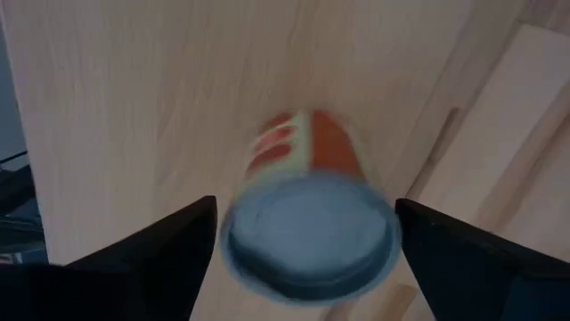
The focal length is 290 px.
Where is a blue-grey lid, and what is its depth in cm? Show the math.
Position in the image: (306, 233)
Edges: (225, 261), (397, 220)
Size in pixels = √((397 − 225)² + (261 − 220)²) = 177 px
Actual size ≈ 6.4 cm
Depth = focal length × actual size ÷ size in pixels = 290 × 6.4 ÷ 177 = 10.5 cm
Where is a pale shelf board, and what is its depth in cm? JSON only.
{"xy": [134, 106], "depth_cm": 14.5}
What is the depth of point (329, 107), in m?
0.14
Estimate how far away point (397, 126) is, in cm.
18.6
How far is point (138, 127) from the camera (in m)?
0.15
